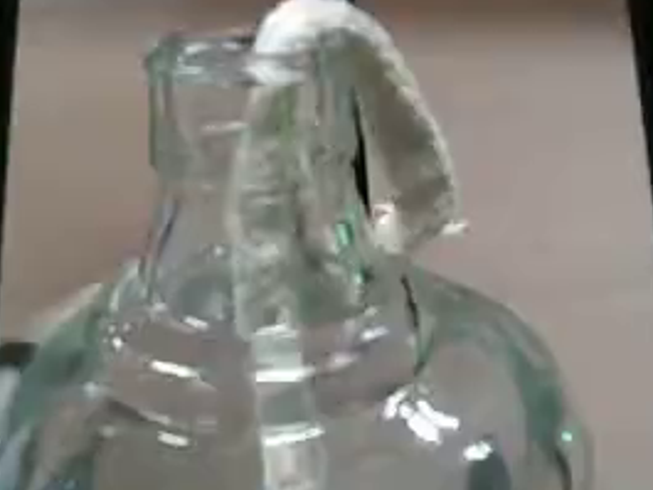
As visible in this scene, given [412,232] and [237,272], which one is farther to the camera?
[412,232]

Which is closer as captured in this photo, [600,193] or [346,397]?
[346,397]

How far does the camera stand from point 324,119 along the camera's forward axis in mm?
102

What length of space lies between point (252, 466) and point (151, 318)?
0.020m

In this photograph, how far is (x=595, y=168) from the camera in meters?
0.314

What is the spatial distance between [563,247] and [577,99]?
135mm

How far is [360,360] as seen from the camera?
109 millimetres

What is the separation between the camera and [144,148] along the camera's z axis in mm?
344

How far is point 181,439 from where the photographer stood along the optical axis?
106mm

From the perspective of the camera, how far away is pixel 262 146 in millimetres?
99

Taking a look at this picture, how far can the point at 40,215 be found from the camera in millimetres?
294

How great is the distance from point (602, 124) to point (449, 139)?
60 mm

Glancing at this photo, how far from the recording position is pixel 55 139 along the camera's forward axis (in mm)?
355

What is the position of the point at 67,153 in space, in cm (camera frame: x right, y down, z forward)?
(-9.2, -3.3, 34.1)

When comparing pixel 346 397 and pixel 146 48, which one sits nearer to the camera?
pixel 346 397

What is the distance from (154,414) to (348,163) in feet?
0.116

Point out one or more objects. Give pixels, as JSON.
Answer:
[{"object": "black wire tripod", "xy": [649, 67]}]

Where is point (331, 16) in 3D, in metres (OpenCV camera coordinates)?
(0.001, -0.025, 0.102)
